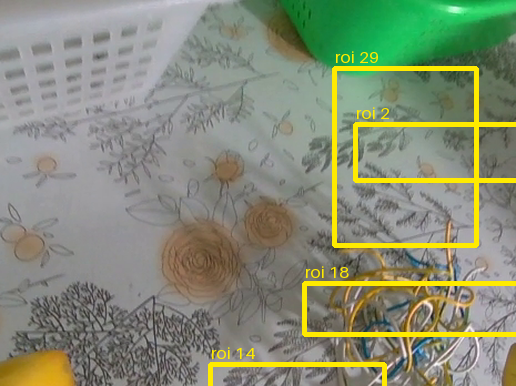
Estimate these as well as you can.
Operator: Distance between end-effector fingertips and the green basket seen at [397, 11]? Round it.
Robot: 19 cm
